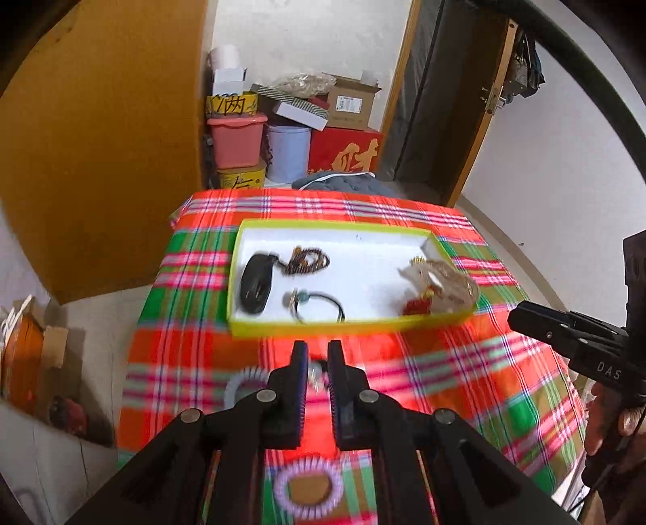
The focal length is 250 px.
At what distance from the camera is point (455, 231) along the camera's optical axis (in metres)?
0.438

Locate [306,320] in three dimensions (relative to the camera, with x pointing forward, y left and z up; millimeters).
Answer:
(248, 14, -39)

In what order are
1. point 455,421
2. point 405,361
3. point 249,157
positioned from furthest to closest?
point 249,157
point 405,361
point 455,421

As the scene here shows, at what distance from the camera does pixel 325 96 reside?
0.850 metres

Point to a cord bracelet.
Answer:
(319, 305)

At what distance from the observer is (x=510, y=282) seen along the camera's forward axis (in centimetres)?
35.9

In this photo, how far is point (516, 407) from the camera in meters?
0.200

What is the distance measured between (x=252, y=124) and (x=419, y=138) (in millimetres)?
1442

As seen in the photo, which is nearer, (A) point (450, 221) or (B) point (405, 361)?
(B) point (405, 361)

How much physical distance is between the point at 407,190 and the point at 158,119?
178.9cm

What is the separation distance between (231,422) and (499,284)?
44.1 cm

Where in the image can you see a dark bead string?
[307,261]

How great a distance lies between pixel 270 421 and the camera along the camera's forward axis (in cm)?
7.0

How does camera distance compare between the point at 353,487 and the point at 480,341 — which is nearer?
the point at 353,487

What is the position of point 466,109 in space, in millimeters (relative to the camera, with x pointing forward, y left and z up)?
(1277, -1096, 1290)

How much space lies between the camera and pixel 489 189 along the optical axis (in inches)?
60.54

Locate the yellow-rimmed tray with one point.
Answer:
(343,327)

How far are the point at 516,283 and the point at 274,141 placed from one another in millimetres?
950

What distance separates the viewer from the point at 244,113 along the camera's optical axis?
0.717 metres

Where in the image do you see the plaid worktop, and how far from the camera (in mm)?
[464, 364], 237 mm

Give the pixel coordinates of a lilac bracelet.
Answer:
(309, 491)

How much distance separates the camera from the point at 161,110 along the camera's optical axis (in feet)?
1.345

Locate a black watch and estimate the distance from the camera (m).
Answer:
(255, 285), 0.207 m
